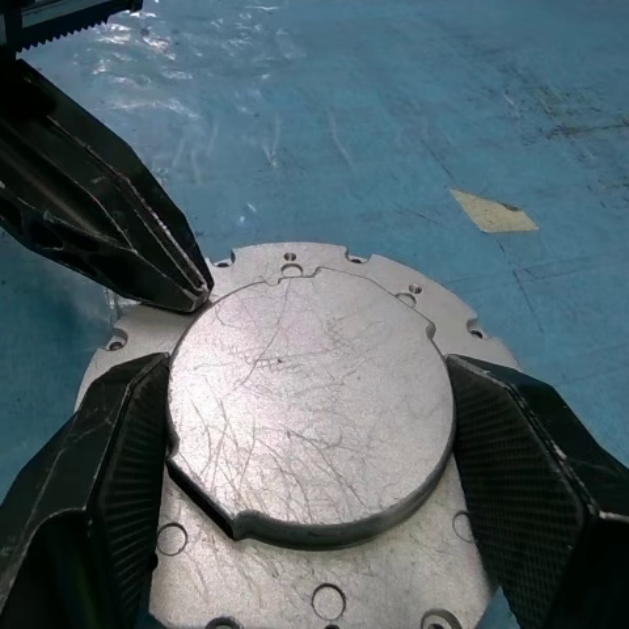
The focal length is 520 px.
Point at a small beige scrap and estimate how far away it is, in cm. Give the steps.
Pixel: (494, 216)
Edge pixels: (462, 208), (536, 230)
Size in pixels = sqrt((536 - 462)^2 + (230 - 208)^2) = 77 px
Real size ≈ 2.8 cm
Depth = focal length * real size / size in pixels = 520 * 2.8 / 77 = 18.9 cm
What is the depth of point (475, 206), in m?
0.205
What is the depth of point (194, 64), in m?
0.269
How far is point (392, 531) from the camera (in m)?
0.083
